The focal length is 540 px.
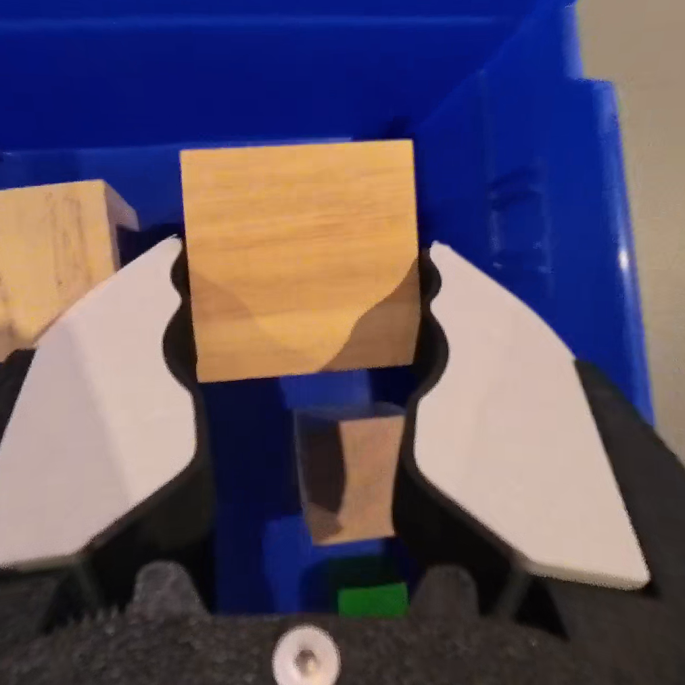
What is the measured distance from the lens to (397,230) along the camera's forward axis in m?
0.12

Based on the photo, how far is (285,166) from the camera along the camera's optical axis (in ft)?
0.38

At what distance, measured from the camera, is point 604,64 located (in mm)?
238

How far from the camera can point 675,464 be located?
79 millimetres

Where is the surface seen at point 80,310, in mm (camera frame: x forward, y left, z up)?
(96, 48, 7)

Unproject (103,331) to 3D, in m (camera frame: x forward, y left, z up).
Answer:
(0.092, 0.042, 0.003)

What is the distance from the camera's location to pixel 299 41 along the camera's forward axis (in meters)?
0.15

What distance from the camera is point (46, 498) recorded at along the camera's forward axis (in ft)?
0.22

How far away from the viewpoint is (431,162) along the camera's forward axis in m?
0.21

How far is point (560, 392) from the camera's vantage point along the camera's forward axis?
88 millimetres

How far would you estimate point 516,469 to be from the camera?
7.6 centimetres
